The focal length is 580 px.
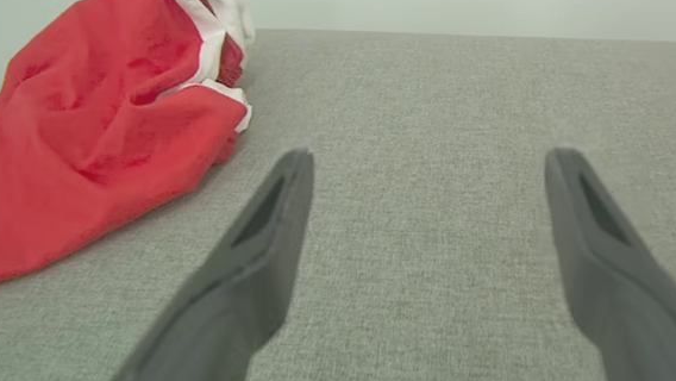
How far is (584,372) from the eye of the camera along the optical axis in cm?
19.8

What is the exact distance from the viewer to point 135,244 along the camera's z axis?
0.920 feet

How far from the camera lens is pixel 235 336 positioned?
82 mm

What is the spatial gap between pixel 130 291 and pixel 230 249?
0.188m

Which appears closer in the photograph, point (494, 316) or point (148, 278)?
point (494, 316)

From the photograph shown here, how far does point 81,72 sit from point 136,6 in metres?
0.048

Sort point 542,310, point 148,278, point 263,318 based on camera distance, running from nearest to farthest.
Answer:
point 263,318 < point 542,310 < point 148,278

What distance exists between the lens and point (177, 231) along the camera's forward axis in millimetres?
284

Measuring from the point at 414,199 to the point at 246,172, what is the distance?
3.64 inches

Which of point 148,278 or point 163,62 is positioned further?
point 163,62

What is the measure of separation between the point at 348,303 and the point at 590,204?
0.516ft

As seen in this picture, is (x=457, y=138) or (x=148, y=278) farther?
(x=457, y=138)

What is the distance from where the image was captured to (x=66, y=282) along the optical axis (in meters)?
0.269

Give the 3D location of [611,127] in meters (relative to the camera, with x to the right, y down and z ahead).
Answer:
(0.152, -0.035, 0.304)

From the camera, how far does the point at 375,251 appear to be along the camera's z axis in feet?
0.835

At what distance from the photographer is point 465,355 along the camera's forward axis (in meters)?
0.211

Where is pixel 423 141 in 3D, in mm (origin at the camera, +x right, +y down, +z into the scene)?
(47, -27, 314)

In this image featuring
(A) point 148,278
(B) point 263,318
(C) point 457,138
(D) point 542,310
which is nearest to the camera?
(B) point 263,318

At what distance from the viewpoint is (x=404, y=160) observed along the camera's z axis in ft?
0.990

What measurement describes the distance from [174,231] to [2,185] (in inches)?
3.42

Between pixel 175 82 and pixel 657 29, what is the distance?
51.2 centimetres

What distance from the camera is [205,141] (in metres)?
0.298

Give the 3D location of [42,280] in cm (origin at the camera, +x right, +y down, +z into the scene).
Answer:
(-12.7, 3.9, 27.3)
